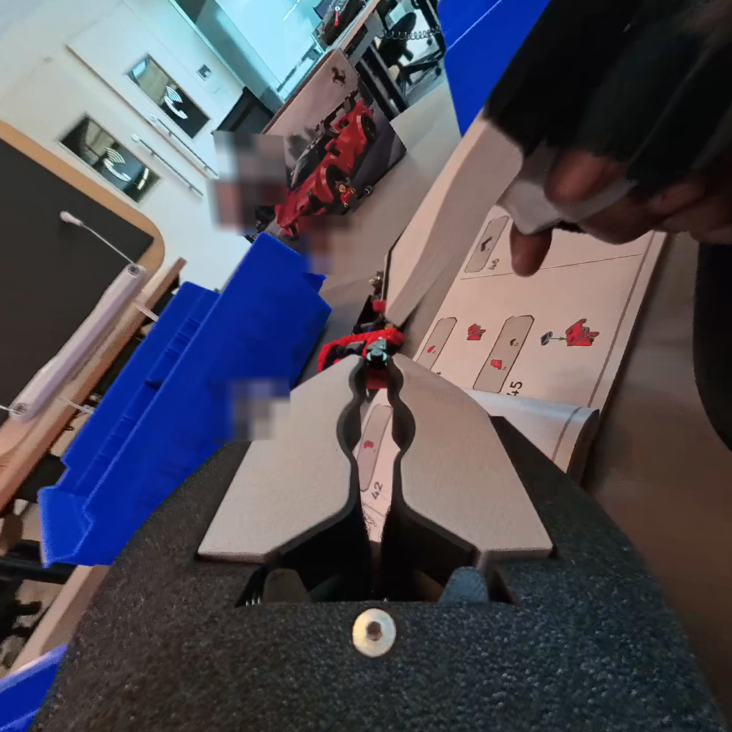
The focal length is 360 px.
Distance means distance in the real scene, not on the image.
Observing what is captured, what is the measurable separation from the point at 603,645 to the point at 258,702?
47mm

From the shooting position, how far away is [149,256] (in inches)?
18.65

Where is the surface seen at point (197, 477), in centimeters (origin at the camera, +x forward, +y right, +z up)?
(7.9, -3.7, -2.5)

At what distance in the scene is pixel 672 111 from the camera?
0.08m

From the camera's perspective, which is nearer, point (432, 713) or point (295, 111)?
point (432, 713)

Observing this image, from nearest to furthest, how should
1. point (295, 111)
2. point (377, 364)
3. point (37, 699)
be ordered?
point (377, 364)
point (37, 699)
point (295, 111)

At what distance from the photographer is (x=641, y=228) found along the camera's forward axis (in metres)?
0.11

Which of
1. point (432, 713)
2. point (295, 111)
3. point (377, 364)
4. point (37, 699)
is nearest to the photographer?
point (432, 713)

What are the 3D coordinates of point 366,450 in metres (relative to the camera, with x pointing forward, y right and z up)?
(0.222, 0.001, -0.054)

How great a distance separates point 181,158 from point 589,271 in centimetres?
539.8

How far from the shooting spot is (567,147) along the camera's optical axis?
0.288 feet

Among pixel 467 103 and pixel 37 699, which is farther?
pixel 467 103

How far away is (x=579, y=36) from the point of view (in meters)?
0.07

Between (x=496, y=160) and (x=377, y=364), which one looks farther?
(x=377, y=364)

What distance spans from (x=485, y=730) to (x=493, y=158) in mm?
104

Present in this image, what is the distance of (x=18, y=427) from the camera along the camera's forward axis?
1.263ft

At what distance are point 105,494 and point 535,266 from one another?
28.2 centimetres

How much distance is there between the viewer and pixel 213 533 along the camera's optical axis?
0.07 meters

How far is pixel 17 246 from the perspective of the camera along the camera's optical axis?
1.345ft

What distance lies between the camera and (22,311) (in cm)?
40.1

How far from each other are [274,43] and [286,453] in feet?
20.04

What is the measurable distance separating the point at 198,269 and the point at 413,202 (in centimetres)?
473.1

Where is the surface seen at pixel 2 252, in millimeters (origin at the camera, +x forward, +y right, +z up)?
(403, -389, 119)
